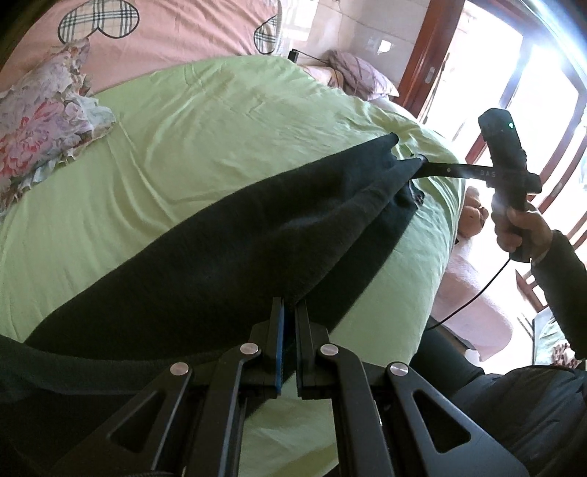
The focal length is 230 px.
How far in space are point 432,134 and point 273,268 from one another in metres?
0.557

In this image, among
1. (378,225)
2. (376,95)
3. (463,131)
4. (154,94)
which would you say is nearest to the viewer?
(378,225)

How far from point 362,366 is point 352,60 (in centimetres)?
163.7

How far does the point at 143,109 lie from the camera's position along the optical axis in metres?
0.318

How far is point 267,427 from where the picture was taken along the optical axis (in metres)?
0.131

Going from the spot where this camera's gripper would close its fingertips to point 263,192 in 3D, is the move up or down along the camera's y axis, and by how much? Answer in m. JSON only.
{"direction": "up", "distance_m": 0.078}

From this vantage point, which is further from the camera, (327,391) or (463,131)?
(463,131)

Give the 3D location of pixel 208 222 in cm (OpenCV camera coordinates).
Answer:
(-6.0, -1.8, 16.3)

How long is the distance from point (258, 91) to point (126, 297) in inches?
18.96

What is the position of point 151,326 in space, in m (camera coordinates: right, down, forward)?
(-0.099, 0.058, 0.136)

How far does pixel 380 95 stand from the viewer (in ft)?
3.824

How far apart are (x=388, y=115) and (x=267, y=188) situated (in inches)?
19.56

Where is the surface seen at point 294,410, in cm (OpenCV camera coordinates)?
(0.5, 12.6, 14.1)

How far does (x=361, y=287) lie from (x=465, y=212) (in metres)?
1.046

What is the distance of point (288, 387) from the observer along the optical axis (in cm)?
15.1

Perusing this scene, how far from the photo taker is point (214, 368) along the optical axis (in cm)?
7.1

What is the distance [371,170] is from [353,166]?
0.086 ft

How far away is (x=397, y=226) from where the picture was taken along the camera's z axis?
0.799 feet

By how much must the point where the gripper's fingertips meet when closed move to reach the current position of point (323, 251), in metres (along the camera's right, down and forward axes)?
(0.023, -0.032, 0.021)

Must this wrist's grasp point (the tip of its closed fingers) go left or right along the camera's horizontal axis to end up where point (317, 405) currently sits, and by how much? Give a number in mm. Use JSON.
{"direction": "right", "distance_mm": 23}

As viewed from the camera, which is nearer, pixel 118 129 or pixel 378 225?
pixel 378 225

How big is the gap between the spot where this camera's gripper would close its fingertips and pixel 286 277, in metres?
0.022

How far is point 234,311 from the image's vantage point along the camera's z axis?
5.79 inches

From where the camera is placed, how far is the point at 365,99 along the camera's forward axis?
1.167 meters

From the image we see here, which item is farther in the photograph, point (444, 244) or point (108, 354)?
point (444, 244)

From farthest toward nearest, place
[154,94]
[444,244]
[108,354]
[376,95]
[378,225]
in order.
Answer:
[376,95]
[154,94]
[444,244]
[378,225]
[108,354]

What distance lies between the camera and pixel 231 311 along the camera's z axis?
14.7 centimetres
